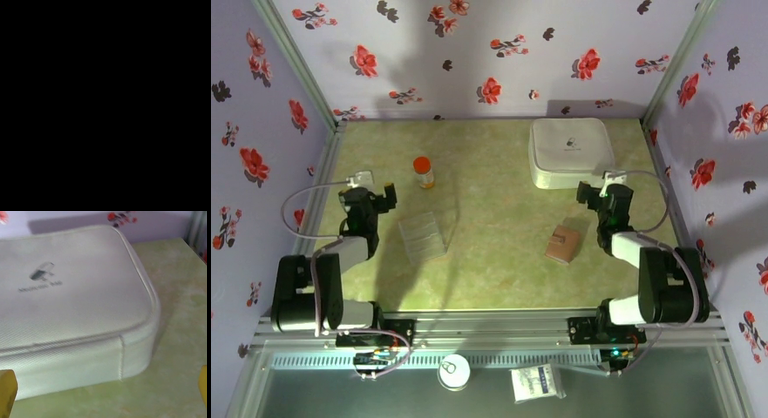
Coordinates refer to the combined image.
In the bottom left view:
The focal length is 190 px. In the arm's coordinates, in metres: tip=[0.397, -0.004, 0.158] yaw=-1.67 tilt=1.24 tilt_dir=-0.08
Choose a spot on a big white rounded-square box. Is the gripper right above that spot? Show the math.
Big white rounded-square box: at (48, 296)
Going straight down, the gripper lands at: (111, 413)
Gap right in the image ≈ -0.066 m
Gap up in the image ≈ 0.117 m
Image right, in the arm's axes = (cos(yaw), sin(yaw)) = (cos(-1.67), sin(-1.67)) = (-0.099, -0.995)
Image up, in the arm's axes = (-sin(yaw), cos(yaw)) = (0.995, -0.099)
Move = gap right × image right + gap up × image up = -0.066 × (-0.099, -0.995) + 0.117 × (0.995, -0.099) = (0.123, 0.054) m
Goal = tip + move = (0.397, -0.004) + (0.123, 0.054) = (0.520, 0.050) m
Distance to move = √(0.123² + 0.054²) = 0.134 m
Lined up (within 0.02 m)? 0.134 ≥ 0.02, so no
